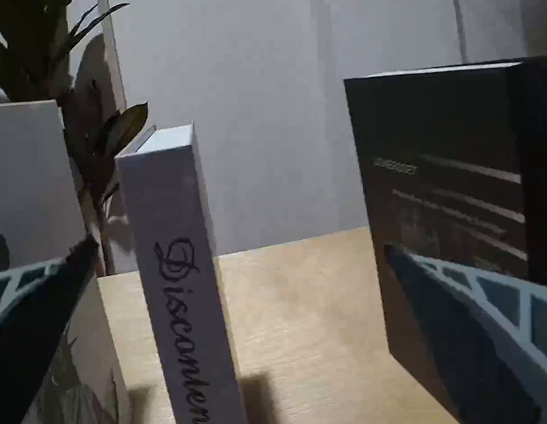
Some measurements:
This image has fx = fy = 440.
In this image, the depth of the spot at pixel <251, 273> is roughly 24.5 inches.
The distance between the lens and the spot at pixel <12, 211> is 8.7 inches.
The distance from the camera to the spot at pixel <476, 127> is 8.5 inches.
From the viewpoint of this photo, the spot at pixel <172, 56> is 62.8 inches away.
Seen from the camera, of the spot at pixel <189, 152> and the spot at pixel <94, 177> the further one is the spot at pixel <94, 177>.
